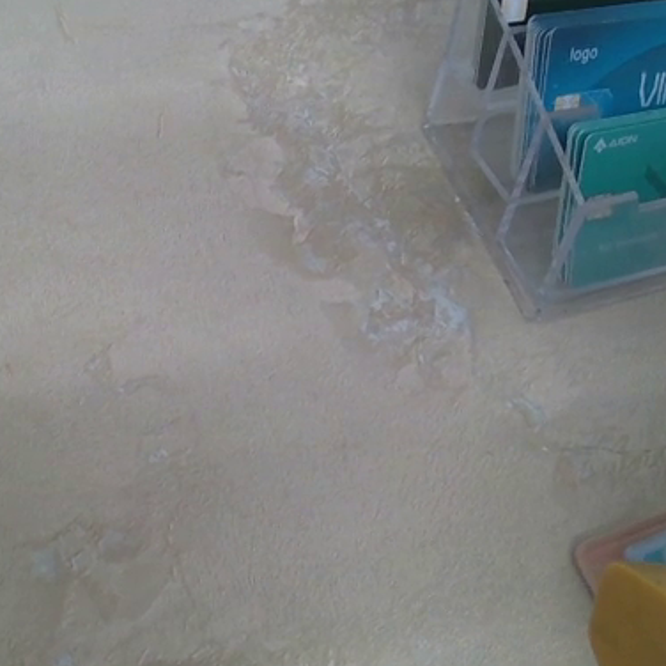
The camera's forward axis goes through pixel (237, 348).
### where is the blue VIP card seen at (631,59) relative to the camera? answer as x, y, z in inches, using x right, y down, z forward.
(5.5, -4.0, 9.5)

